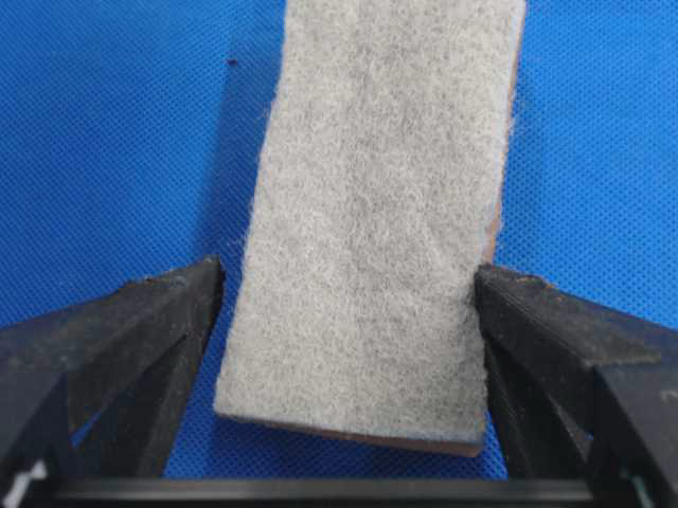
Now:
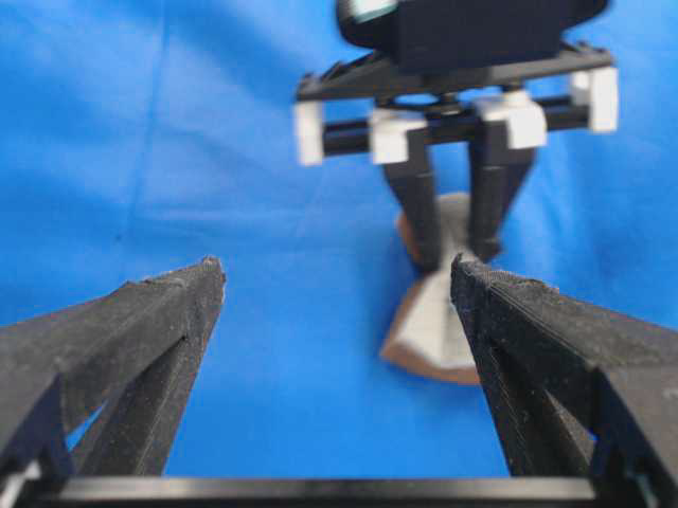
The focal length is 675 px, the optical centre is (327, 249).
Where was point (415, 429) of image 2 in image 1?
out of view
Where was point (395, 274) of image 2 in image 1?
out of view
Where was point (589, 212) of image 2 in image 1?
out of view
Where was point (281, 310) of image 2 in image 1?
out of view
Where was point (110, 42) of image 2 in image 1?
out of view
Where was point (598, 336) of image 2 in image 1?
on the gripper
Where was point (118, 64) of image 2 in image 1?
out of view
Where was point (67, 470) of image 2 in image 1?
on the gripper
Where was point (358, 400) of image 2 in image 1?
out of view
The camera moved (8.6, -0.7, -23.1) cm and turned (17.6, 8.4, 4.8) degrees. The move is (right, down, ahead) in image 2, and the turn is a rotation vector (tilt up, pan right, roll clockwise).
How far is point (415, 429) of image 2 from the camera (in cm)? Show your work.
In image 1: out of view, so can't triangulate
Depth ≈ 34.2 cm
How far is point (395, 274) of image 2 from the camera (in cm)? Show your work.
In image 1: out of view, so can't triangulate
Depth ≈ 38.0 cm
